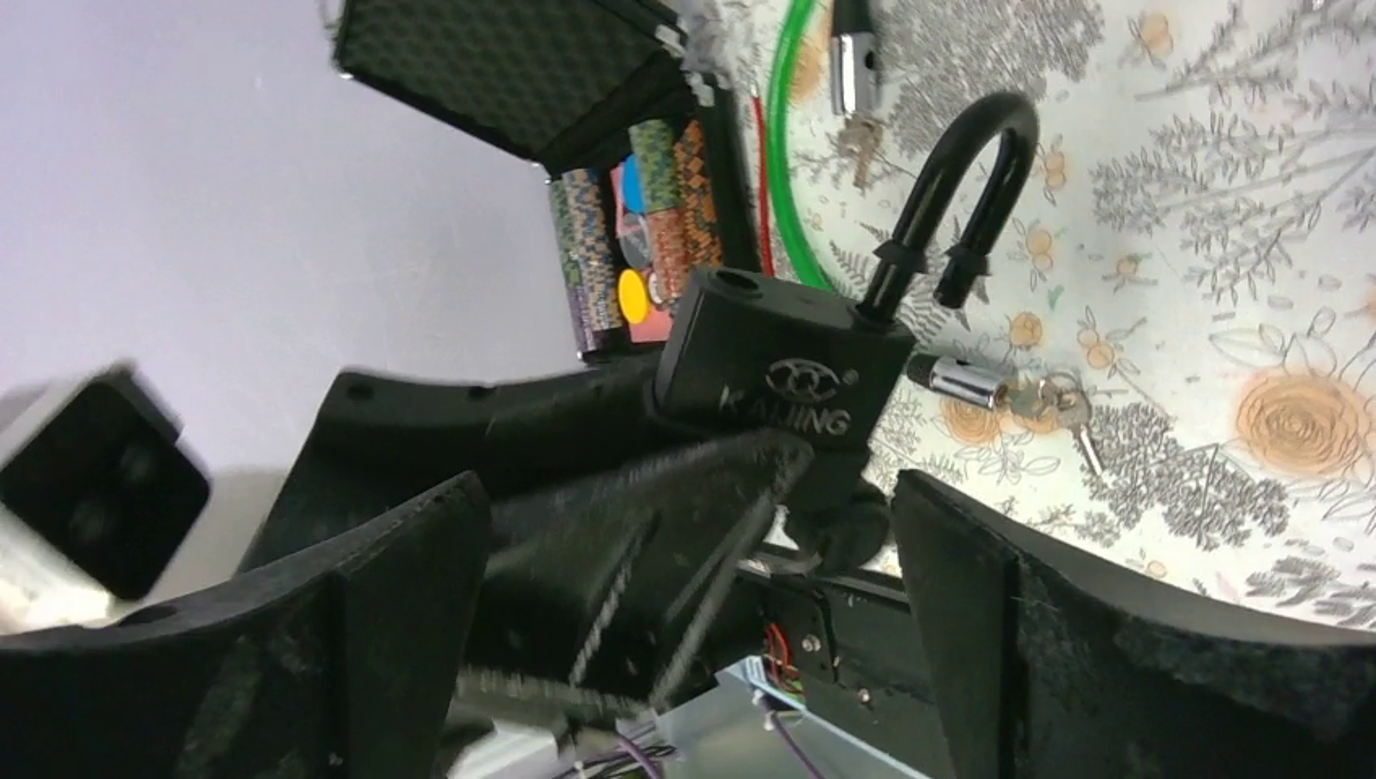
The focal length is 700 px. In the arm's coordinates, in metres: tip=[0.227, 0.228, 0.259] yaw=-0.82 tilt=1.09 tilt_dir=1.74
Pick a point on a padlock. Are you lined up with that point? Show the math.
Padlock: pixel (787, 380)
Where the gripper would land if it went straight down: (693, 482)
Offset right in the picture ~ 0.001 m
Offset up in the picture ~ 0.019 m
Picture right, in the arm's axes = (cos(yaw), sin(yaw)) = (cos(-0.82), sin(-0.82)) = (0.682, -0.731)
Picture up, in the arm's axes = (-sin(yaw), cos(yaw)) = (0.731, 0.682)
Move = offset right * picture right + offset up * picture up = 0.001 * (0.682, -0.731) + 0.019 * (0.731, 0.682) = (0.015, 0.012) m
Target = tip + move = (0.227, 0.228) + (0.015, 0.012) = (0.242, 0.240) m
Distance to move = sqrt(0.015**2 + 0.012**2) = 0.019 m
Lined up (within 0.02 m)? 0.019 < 0.02, so yes
